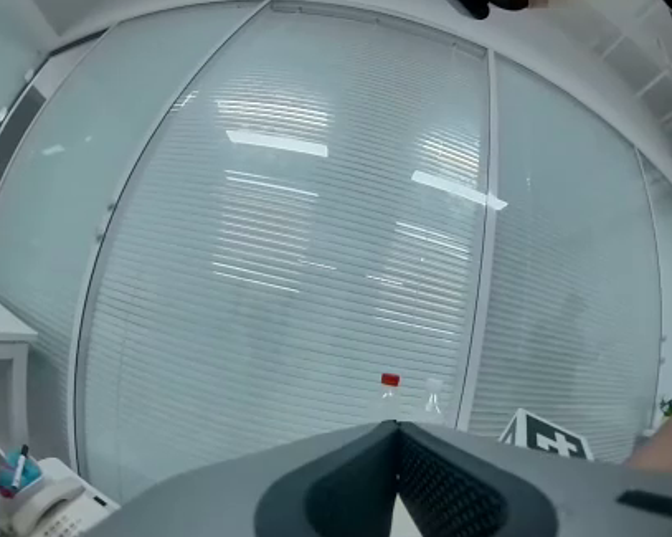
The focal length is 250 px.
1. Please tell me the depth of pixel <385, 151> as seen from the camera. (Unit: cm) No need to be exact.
~72 centimeters
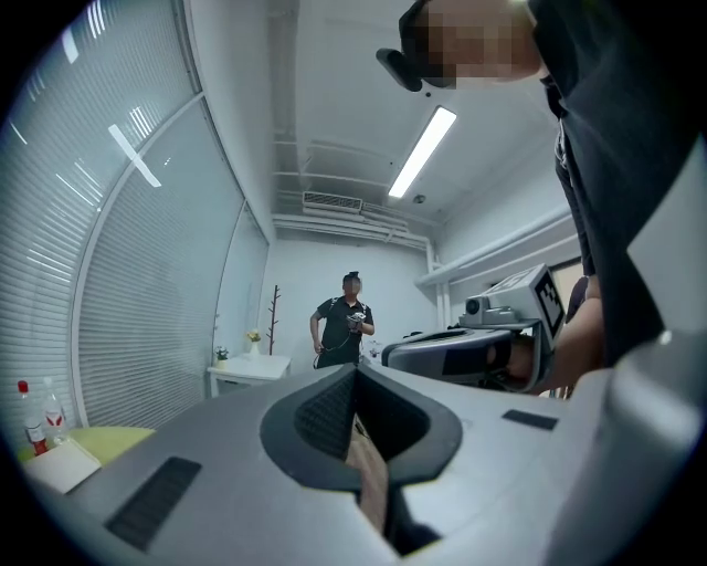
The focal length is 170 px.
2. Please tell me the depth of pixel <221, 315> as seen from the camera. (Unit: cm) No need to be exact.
~131 centimeters
